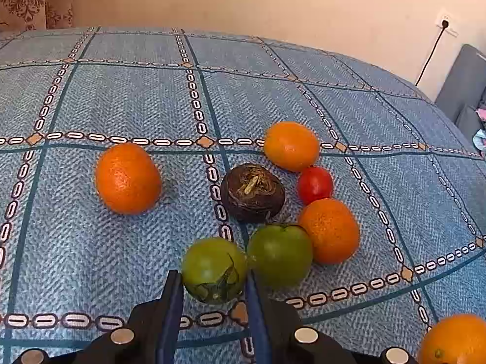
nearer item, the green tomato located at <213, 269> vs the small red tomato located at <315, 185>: The green tomato
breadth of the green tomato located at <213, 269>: 2.6 centimeters
